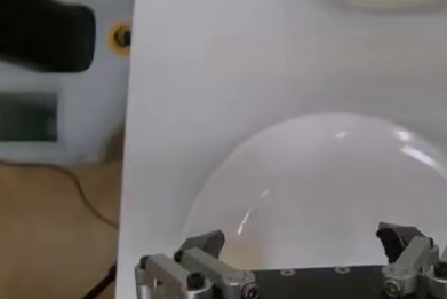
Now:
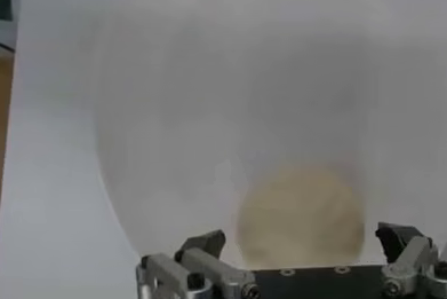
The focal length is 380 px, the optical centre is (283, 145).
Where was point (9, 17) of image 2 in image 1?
[55, 139]
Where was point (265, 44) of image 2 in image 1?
[283, 226]
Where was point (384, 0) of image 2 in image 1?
[359, 191]
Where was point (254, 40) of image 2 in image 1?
[275, 225]
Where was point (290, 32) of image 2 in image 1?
[299, 217]
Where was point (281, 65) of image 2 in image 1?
[294, 240]
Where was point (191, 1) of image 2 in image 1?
[233, 206]
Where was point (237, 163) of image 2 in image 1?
out of view
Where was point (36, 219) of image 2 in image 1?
out of view
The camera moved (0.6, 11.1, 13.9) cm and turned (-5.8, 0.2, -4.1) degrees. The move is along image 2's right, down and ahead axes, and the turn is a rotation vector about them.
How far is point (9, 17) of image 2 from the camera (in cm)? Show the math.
Same point in image 1: (55, 139)
Lens distortion: small
Corrected for the turn = (55, 139) rotated by (5.8, -0.2, 4.1) degrees = (54, 84)
Parallax in y = 84 - 17 = 67 px
Pixels from centre = 84 - 145 = -61 px
Depth = (focal length × move down - pixels from centre × move ahead) / parallax = (380 × 11.1 - (-61) × 13.9) / 67 = (4218 - (-847.9)) / 67 = 5065.9 / 67 = 75.6 cm
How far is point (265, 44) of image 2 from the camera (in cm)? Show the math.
Same point in image 1: (283, 226)
Lens distortion: small
Corrected for the turn = (283, 226) rotated by (5.8, -0.2, 4.1) degrees = (277, 186)
Parallax in y = 186 - 44 = 142 px
Pixels from centre = 186 - 145 = 41 px
Depth = (focal length × move down - pixels from centre × move ahead) / parallax = (380 × 11.1 - 41 × 13.9) / 142 = (4218 - 569.9) / 142 = 3648.1 / 142 = 25.7 cm
